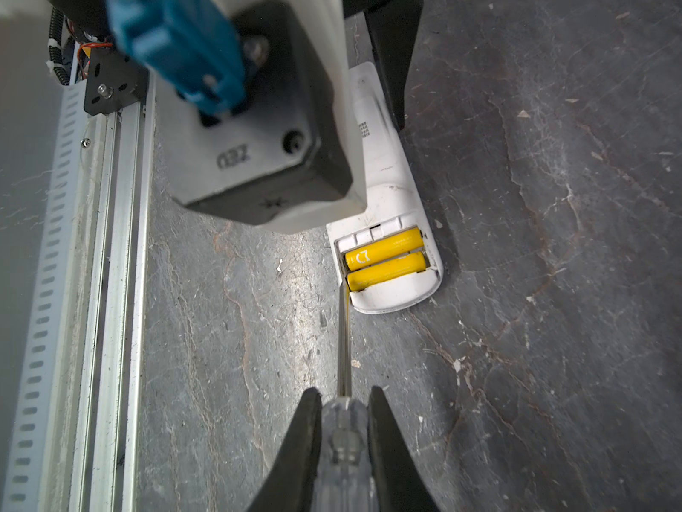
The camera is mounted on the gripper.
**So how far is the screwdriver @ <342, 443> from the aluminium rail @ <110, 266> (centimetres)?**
Roughly 26.0 centimetres

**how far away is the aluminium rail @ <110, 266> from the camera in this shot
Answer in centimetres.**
Roughly 24.3 centimetres

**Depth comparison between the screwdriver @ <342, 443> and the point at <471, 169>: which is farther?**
The point at <471, 169>

